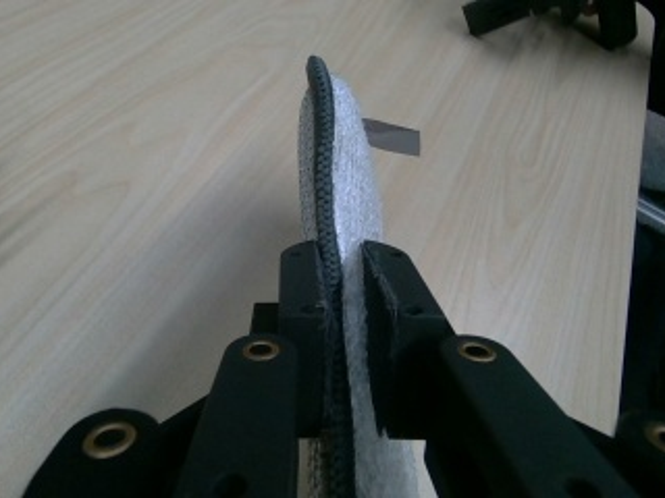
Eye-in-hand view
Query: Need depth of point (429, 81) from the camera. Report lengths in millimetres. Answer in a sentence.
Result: The camera is separated from point (429, 81) by 299 millimetres.
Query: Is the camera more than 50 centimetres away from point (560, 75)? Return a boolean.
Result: False
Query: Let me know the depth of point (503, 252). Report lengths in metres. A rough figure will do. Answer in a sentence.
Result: The estimated depth of point (503, 252) from the camera is 0.24 metres.
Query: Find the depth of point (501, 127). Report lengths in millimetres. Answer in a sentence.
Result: The range from the camera to point (501, 127) is 293 millimetres.
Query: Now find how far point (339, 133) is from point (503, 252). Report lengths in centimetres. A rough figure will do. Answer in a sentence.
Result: The distance from point (503, 252) to point (339, 133) is 14 centimetres.
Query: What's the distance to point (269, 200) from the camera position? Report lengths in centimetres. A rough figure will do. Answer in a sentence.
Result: From where the picture was taken, point (269, 200) is about 21 centimetres away.
